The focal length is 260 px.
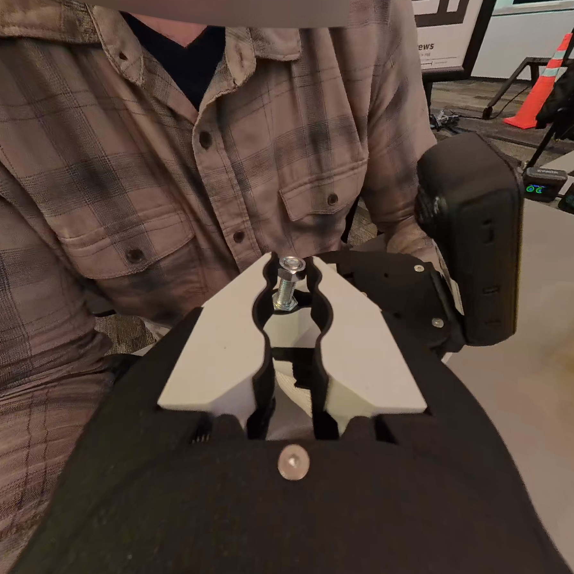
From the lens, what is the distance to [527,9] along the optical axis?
121.06 inches

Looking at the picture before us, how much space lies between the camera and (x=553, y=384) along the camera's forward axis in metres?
0.28

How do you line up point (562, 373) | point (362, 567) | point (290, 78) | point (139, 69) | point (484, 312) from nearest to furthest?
point (362, 567), point (484, 312), point (139, 69), point (290, 78), point (562, 373)

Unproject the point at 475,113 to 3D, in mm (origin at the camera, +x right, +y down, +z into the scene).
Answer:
(2319, -2135, 3103)

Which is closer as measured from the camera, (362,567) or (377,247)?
(362,567)

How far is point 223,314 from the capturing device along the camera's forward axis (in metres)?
0.09

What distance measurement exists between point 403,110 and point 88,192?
1.062 feet

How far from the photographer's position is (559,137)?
145.3 centimetres

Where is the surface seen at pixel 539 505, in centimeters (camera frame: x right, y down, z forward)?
(21.8, 18.9, 22.0)

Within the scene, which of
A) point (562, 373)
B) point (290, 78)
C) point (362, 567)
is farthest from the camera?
point (562, 373)

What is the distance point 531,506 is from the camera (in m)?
0.05

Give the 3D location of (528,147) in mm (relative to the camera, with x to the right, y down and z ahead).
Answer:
(2208, -1276, 2305)

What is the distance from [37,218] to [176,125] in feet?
0.41

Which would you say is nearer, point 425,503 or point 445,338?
point 425,503

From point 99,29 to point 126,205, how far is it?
0.374 ft

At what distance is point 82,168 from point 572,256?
65.9 cm

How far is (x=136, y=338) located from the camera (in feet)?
4.30

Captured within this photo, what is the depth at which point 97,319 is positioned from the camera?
4.538 feet

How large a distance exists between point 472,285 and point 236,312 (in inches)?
4.00

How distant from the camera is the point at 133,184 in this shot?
22.0 cm

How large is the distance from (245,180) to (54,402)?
0.25 metres

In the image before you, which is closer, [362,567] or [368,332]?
[362,567]

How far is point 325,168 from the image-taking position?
0.29 meters
